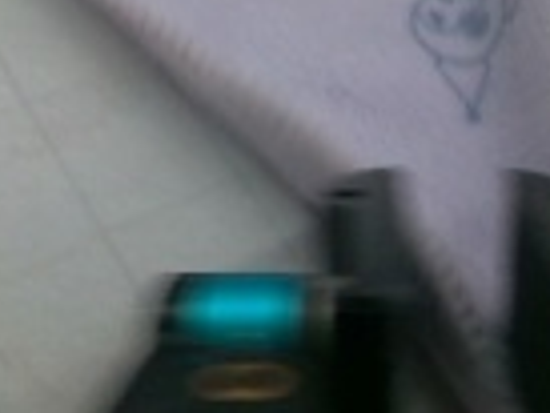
### Compare the depth of pixel [455, 310] and pixel [535, 78]; which is closer to the camera?
Pixel [455, 310] is closer to the camera.

### Please report the distance between the lens and pixel [439, 142]. (Unit: centimetres)
The camera is 11.7 centimetres from pixel [439, 142].

### distance camera pixel [218, 86]
(Unit: centimetres)
The camera is 11.2 centimetres from pixel [218, 86].

### how far pixel [190, 398] from pixel [94, 238]
(Unit: centimetres)
~5.1 centimetres

